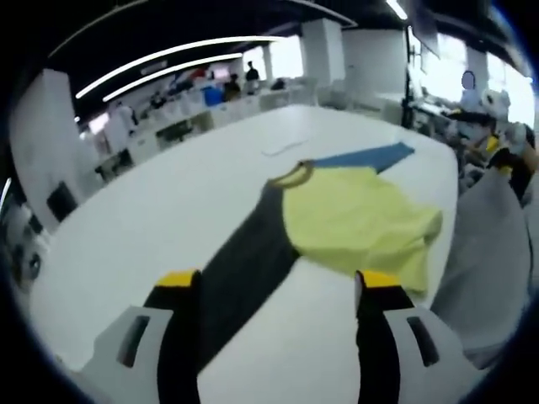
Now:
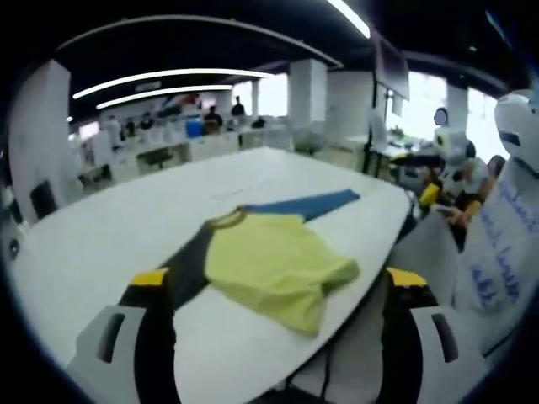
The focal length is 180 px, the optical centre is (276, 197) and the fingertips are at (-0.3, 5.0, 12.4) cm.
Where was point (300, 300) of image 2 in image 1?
[409, 258]
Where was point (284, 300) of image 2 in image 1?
[396, 259]
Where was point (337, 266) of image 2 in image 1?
[429, 217]
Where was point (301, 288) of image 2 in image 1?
[407, 243]
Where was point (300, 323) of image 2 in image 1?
[415, 283]
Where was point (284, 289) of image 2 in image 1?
[390, 246]
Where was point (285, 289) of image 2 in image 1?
[393, 247]
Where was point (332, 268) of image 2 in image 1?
[426, 220]
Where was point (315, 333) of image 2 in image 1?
[424, 292]
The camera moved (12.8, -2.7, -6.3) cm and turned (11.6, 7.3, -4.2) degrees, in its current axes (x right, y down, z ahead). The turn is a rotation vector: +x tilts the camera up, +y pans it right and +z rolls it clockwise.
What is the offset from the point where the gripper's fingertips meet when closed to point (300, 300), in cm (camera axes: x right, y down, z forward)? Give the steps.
Same point in image 1: (409, 258)
Lens distortion: too large to triangulate
Depth ~ 26.5 cm
Right of the camera ~ 4.0 cm
Down from the camera ~ 17.5 cm
From the fingertips = (right, down, depth) - fingertips = (4.0, 17.5, 26.5) - (-0.3, 5.0, 12.4) = (4.3, 12.5, 14.1) cm
Between the fingers? no
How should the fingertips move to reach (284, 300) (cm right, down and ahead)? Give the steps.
Same point in image 1: (396, 259)
Lens distortion: too large to triangulate
Depth ~ 26.9 cm
Right of the camera ~ 1.3 cm
Down from the camera ~ 17.6 cm
From the fingertips = (right, down, depth) - fingertips = (1.3, 17.6, 26.9) - (-0.3, 5.0, 12.4) = (1.6, 12.6, 14.5) cm
Between the fingers? no
